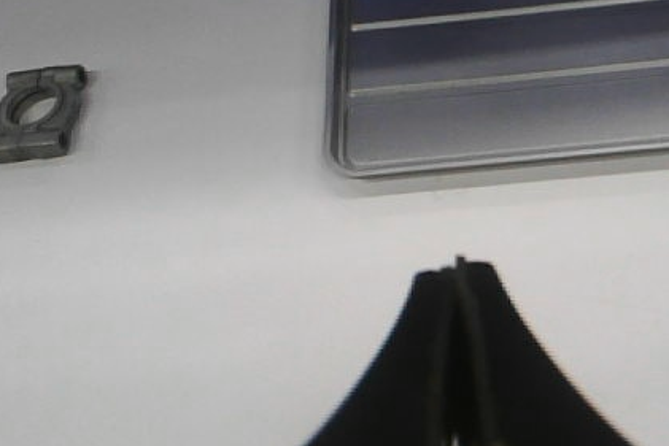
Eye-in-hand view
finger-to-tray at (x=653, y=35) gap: 30 cm
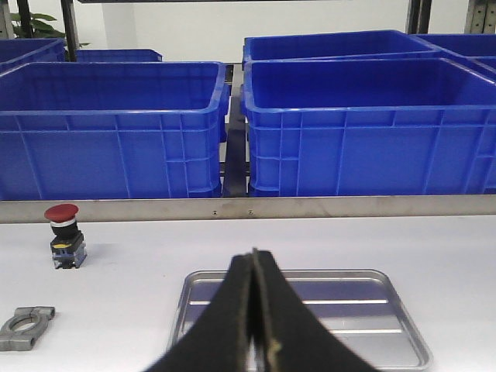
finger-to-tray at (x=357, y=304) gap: 34 cm
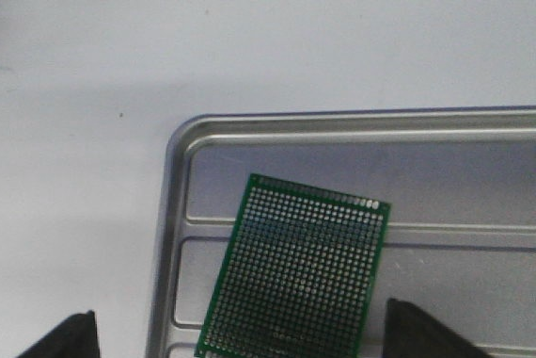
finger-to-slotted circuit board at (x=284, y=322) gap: 7 cm
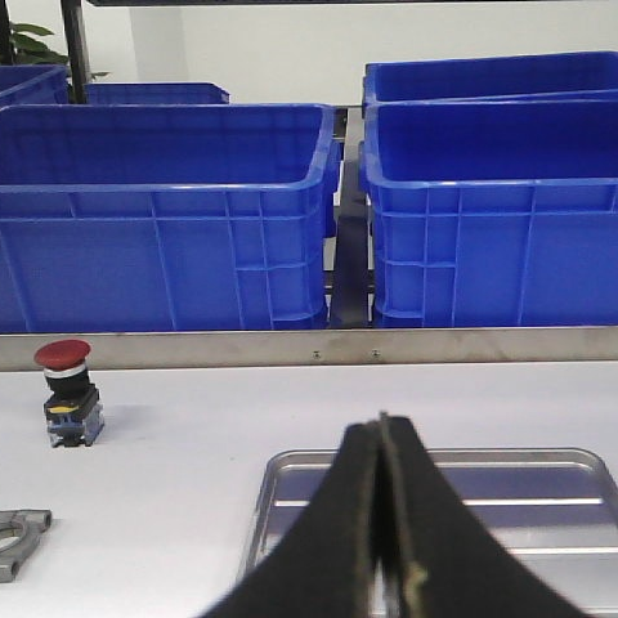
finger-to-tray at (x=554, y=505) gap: 34 cm
